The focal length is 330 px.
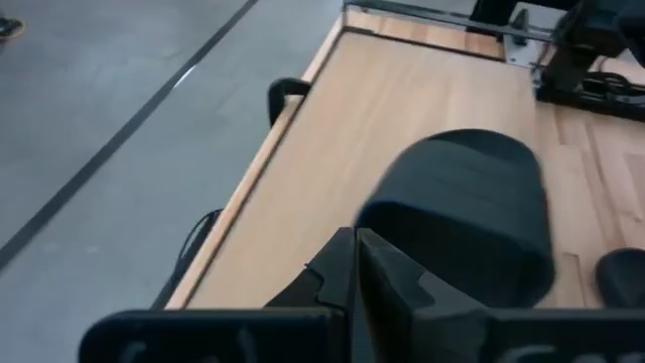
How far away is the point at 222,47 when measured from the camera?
170.0 cm

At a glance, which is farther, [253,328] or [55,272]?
[55,272]

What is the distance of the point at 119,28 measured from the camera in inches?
68.69

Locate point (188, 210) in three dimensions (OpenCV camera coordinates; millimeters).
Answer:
(-498, 92, 1189)

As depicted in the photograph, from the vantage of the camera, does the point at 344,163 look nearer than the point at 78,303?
Yes

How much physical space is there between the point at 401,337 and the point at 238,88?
1.619m

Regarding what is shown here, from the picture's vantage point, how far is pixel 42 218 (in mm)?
1143

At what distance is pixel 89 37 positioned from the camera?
1695 mm

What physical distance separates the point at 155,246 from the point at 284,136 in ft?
3.104

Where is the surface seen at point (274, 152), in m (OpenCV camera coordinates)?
(-0.056, -0.036, 0.362)

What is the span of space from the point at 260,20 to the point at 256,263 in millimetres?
1877

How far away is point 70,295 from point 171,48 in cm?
124.9

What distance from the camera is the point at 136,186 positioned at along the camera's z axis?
123.1 centimetres

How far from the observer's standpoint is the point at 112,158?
1289 mm

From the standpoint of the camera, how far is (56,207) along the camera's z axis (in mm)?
1165

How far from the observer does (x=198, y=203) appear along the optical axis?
1.206 meters

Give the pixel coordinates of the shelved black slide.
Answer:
(474, 213)

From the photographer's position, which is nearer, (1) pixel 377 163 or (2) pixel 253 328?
(2) pixel 253 328
